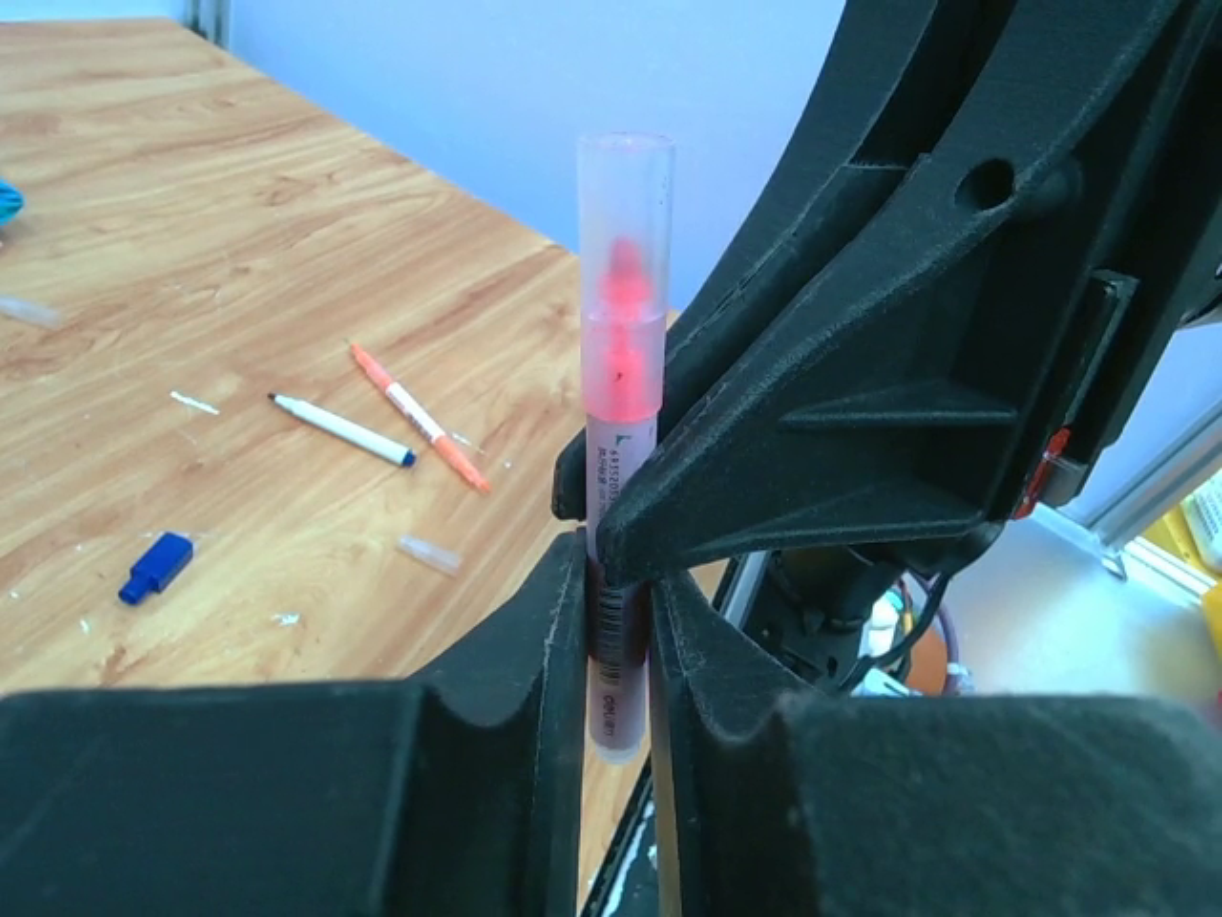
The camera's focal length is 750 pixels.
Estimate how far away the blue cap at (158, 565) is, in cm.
28.8
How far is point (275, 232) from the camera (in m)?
0.531
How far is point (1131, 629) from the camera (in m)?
0.591
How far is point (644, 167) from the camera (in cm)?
9.4
